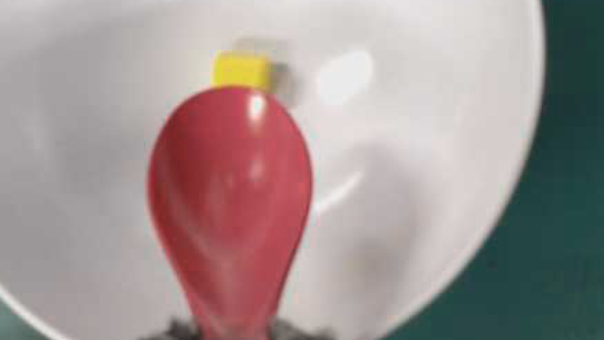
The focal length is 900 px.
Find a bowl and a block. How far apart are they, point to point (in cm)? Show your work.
Bowl: at (35, 143), depth ≈ 24.1 cm
Block: at (243, 71), depth ≈ 24.9 cm
Gap in the image plane ≈ 6.0 cm
Depth gap = 24.9 - 24.1 = 0.8 cm
Distance = √(gap in the image plane² + depth gap²) = √(6.0² + 0.8²) = 6.1 cm
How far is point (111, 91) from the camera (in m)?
0.261
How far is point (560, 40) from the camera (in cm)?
26.2
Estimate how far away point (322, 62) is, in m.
0.262
